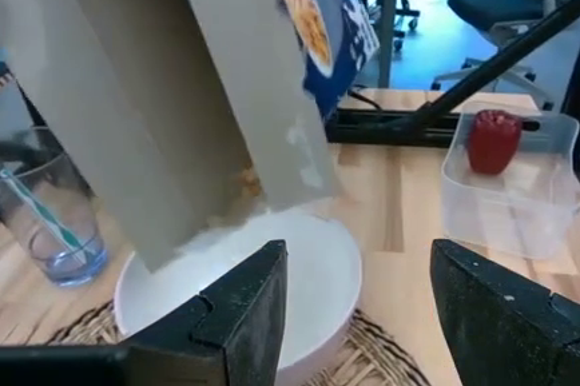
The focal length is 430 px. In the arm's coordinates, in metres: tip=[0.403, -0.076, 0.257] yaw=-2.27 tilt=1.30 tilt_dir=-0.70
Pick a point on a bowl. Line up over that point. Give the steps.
Bowl: at (318, 290)
Going straight down, the gripper lands: below the image
Offset right in the image: about -0.012 m
Offset up in the image: about 0.181 m
Image right, in the arm's axes = (cos(yaw), sin(yaw)) = (cos(-2.27), sin(-2.27)) = (-0.644, -0.765)
Image up, in the arm's axes = (-sin(yaw), cos(yaw)) = (0.765, -0.644)
Move = offset right * image right + offset up * image up = -0.012 * (-0.644, -0.765) + 0.181 * (0.765, -0.644) = (0.146, -0.107) m
New position = tip + move = (0.403, -0.076) + (0.146, -0.107) = (0.549, -0.183) m
Distance to move = sqrt(0.146^2 + (-0.107)^2) = 0.181 m
Lined up already (within 0.02 m)? 0.181 >= 0.02, so no
